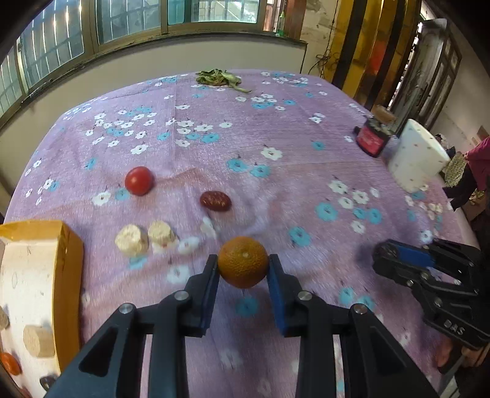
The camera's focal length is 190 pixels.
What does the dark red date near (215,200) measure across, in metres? 0.020 m wide.
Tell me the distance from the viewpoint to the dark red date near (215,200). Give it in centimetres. Its depth is about 17.4 cm.
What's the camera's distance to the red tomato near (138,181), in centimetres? Around 17.2 cm.
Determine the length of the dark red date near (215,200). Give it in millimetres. About 30 mm.
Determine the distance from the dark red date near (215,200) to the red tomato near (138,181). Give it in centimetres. roughly 8.4 cm
